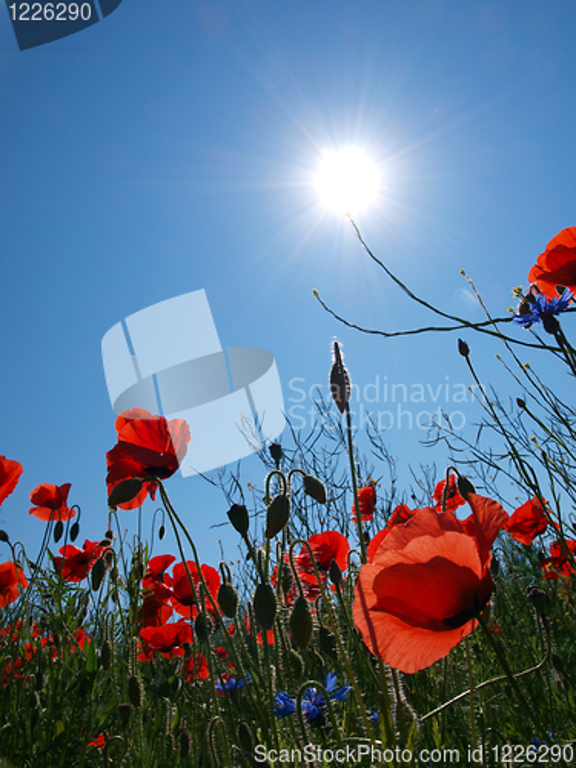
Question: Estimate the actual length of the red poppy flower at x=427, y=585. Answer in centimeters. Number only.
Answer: 6.4

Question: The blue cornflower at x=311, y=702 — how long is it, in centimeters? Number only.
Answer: 4.2

